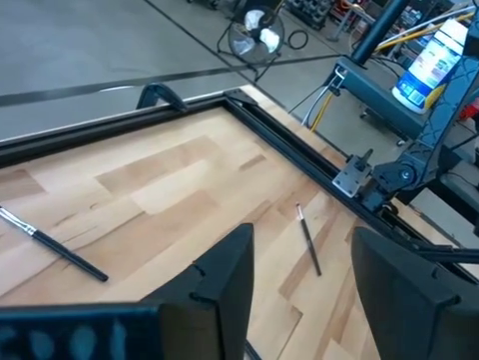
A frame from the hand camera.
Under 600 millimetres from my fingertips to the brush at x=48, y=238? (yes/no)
yes
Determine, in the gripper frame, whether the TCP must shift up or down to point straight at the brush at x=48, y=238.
down
